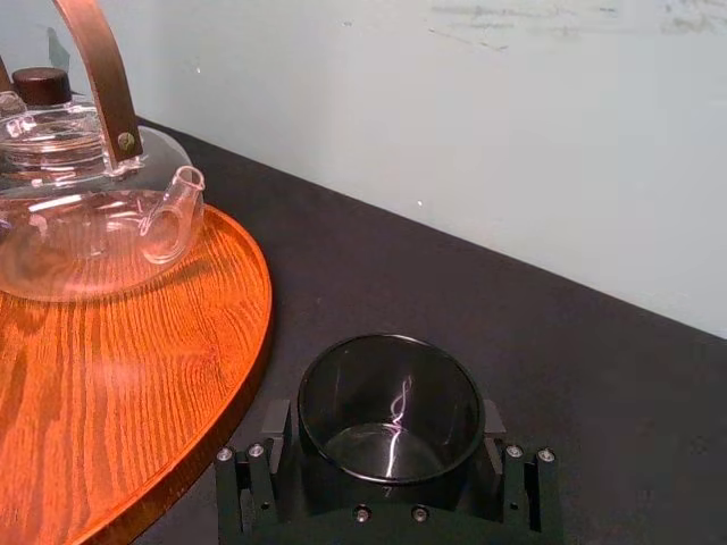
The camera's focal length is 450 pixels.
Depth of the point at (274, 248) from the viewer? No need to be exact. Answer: 34cm.
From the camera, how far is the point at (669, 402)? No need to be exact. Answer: 24cm.
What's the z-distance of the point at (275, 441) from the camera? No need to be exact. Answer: 16cm.
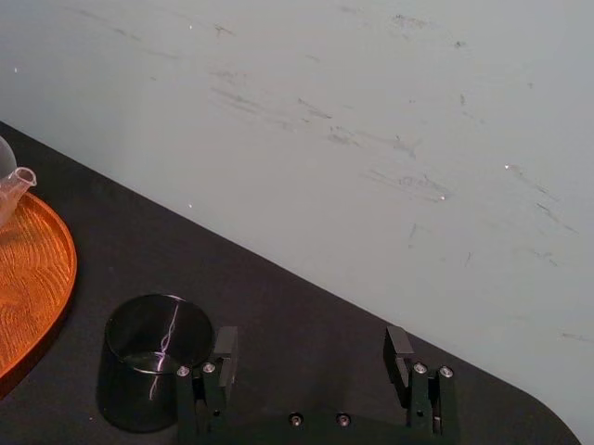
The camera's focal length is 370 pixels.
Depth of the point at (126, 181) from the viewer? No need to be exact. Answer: 48cm.
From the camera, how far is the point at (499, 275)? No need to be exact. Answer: 38cm.
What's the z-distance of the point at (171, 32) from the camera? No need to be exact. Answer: 40cm.
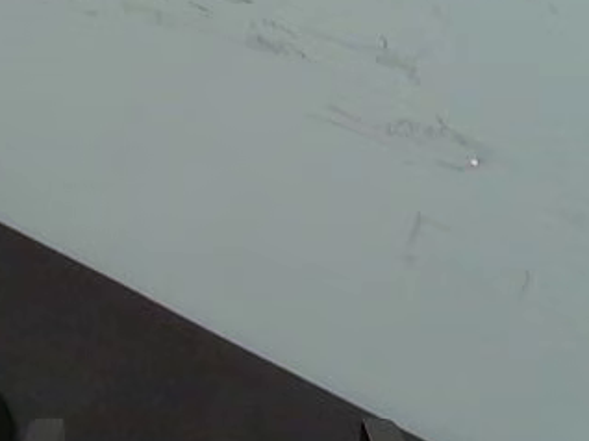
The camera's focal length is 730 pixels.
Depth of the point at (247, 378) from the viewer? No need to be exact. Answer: 41cm.
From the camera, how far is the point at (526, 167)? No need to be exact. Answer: 39cm.
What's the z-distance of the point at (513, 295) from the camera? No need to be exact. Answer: 41cm.
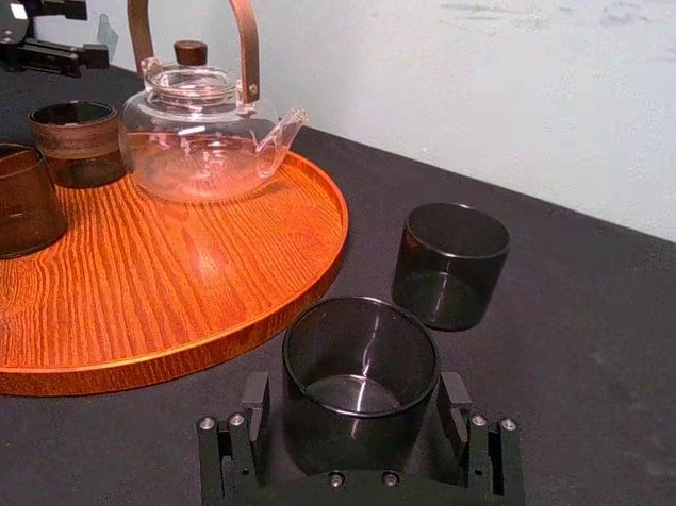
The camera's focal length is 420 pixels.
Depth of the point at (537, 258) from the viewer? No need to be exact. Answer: 34cm.
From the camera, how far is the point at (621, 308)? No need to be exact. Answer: 29cm.
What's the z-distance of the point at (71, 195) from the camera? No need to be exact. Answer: 37cm.
